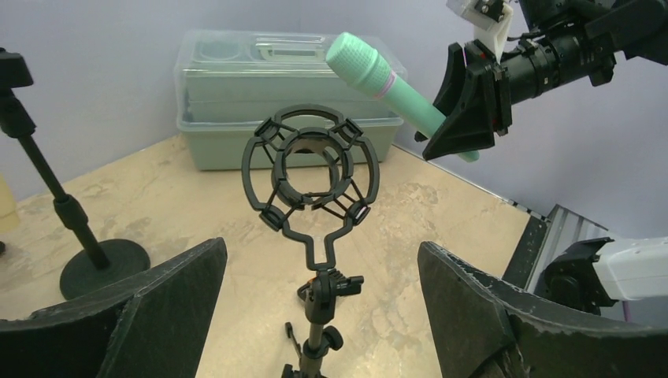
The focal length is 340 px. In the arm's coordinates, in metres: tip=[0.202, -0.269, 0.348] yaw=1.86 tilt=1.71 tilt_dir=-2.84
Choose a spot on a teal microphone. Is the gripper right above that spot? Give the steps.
Teal microphone: pixel (355, 62)
Where the gripper would land: below the picture
Offset right in the picture: about 0.024 m
Offset up in the picture: about 0.230 m
Picture right, in the arm's axes = (cos(yaw), sin(yaw)) = (cos(1.86), sin(1.86)) = (-0.285, 0.958)
Picture up, in the arm's axes = (-sin(yaw), cos(yaw)) = (-0.958, -0.285)
Move = offset right * picture right + offset up * picture up = 0.024 * (-0.285, 0.958) + 0.230 * (-0.958, -0.285) = (-0.227, -0.043) m
New position = tip + move = (0.202, -0.269) + (-0.227, -0.043) = (-0.025, -0.312) m
Length of the move = sqrt((-0.227)^2 + (-0.043)^2) = 0.231 m
Lined up (within 0.02 m)? 0.231 >= 0.02, so no
